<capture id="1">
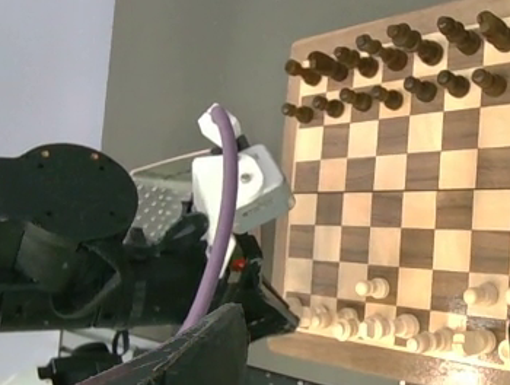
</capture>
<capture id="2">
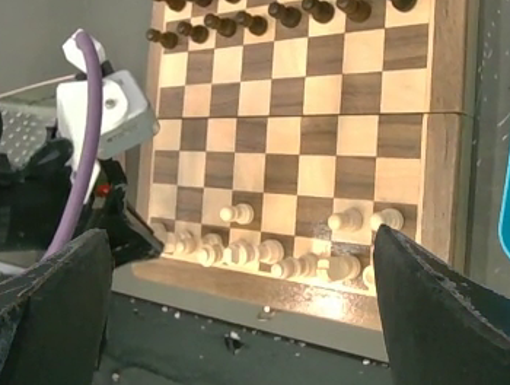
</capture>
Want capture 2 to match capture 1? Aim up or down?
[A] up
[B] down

A

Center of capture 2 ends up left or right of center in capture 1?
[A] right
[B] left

A

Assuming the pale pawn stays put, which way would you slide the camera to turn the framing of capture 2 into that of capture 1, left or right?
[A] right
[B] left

B

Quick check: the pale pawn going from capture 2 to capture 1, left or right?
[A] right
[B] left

A

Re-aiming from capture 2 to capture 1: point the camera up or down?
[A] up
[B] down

A

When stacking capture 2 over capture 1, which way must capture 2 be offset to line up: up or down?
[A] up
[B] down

B

